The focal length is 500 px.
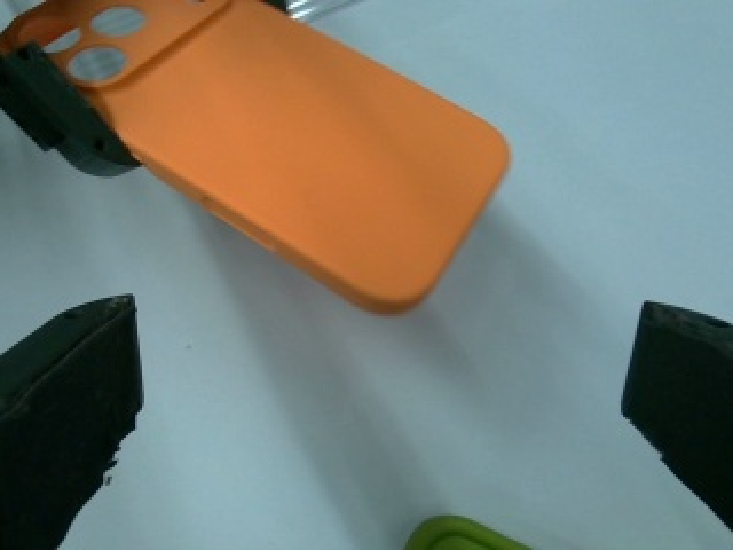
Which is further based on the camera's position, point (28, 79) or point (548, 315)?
point (548, 315)

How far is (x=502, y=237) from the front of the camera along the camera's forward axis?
0.735 ft

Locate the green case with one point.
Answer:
(466, 537)

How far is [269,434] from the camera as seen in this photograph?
0.608 ft

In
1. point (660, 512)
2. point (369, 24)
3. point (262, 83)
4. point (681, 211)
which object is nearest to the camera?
point (262, 83)

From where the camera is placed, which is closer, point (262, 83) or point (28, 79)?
point (28, 79)

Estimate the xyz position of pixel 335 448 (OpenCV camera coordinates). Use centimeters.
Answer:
(-1.2, 6.4, 18.3)

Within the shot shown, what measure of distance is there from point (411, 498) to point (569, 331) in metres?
0.09

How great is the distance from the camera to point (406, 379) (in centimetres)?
19.5

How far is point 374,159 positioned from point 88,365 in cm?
9.9

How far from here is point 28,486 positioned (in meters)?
0.06

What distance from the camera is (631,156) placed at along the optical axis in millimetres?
244

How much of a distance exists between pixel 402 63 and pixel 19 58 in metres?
0.20

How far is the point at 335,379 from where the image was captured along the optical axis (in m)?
0.20

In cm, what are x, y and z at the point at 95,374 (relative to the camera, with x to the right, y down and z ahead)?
(-3.9, 1.4, 6.8)

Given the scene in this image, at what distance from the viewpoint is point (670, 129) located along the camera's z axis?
0.25 meters

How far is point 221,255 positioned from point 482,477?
14.1cm

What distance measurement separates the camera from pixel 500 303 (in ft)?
0.69
